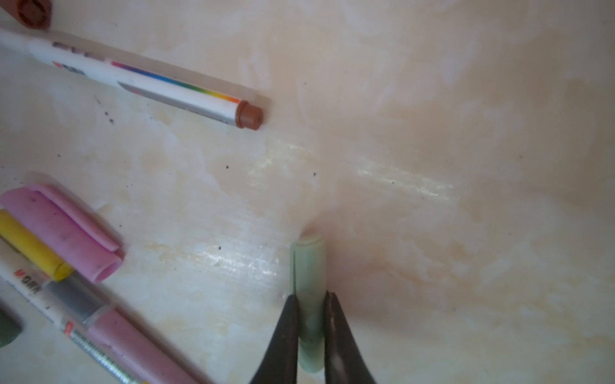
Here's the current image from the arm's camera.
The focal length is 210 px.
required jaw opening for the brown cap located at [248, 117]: 0.010 m
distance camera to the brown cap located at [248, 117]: 0.085 m
